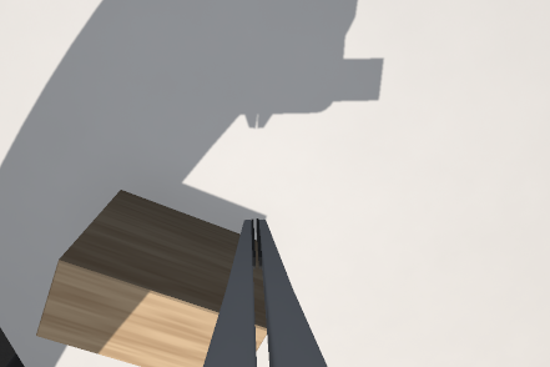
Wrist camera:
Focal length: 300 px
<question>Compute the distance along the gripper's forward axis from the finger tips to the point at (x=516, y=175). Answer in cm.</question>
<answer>7.8 centimeters forward.</answer>
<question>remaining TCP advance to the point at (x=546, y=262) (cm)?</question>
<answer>About 7.7 centimeters, forward only.</answer>
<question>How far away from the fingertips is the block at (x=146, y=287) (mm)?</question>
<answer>60 millimeters from the fingertips.</answer>
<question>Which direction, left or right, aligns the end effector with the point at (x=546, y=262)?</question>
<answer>Easy: right.</answer>
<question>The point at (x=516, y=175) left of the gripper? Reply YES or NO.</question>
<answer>NO</answer>
